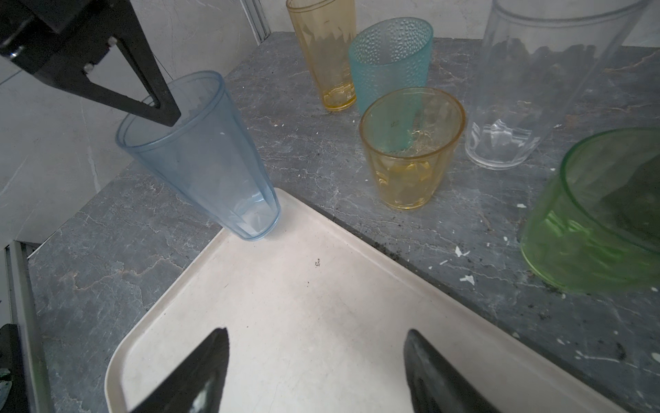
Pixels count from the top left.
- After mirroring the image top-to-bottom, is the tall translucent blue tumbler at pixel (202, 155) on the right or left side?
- Left
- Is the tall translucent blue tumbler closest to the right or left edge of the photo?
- Left
